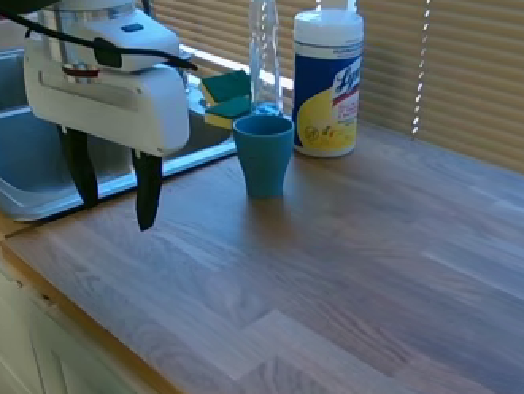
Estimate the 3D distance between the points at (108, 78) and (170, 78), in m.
0.054
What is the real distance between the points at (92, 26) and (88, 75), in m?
0.050
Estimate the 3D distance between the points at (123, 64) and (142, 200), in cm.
14.7
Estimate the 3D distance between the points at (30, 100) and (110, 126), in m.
0.120
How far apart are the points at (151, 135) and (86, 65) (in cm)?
8.6
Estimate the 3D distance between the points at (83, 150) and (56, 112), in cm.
4.8
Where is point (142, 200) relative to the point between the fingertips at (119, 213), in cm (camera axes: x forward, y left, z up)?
-5.1, -3.5, 1.0
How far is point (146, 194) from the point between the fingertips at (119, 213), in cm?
6.8
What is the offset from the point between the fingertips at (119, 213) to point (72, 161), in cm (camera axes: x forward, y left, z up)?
-1.0, 4.8, 5.5
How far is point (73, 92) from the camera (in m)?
0.606
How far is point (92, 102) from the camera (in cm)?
59.5
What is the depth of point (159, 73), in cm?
54.8
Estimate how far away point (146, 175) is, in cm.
61.2
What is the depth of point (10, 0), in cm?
45.4
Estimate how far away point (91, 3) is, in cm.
52.9
